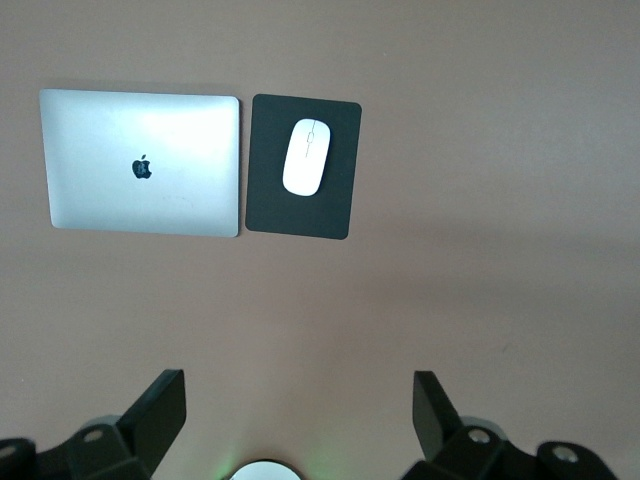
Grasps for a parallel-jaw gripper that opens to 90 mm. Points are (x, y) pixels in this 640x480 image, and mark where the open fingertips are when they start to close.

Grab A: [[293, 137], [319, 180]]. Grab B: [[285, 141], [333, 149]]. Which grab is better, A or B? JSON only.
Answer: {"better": "B", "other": "too_narrow"}

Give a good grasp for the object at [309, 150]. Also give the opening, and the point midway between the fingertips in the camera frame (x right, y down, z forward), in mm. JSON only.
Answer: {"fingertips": [[281, 151], [331, 164]], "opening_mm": 78, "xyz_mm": [-25, -131, 588]}

